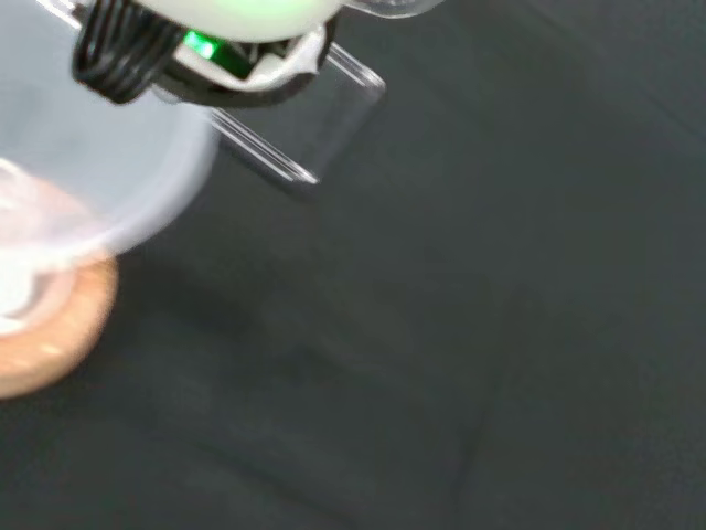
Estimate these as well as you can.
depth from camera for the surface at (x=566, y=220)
Along the camera's viewing axis, the surface at (x=566, y=220) is 42.9 cm out.
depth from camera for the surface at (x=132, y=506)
Along the camera's viewing axis, the surface at (x=132, y=506) is 25.0 cm out.
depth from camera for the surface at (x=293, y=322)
Along the camera's viewing axis, the surface at (x=293, y=322) is 31.1 cm out.
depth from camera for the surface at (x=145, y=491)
Along the camera's viewing axis, the surface at (x=145, y=491) is 25.4 cm out.
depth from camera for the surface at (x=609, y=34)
Along the camera's viewing axis, the surface at (x=609, y=34) is 54.6 cm out.
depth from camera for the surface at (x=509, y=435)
Along the camera's viewing axis, the surface at (x=509, y=435) is 34.0 cm out.
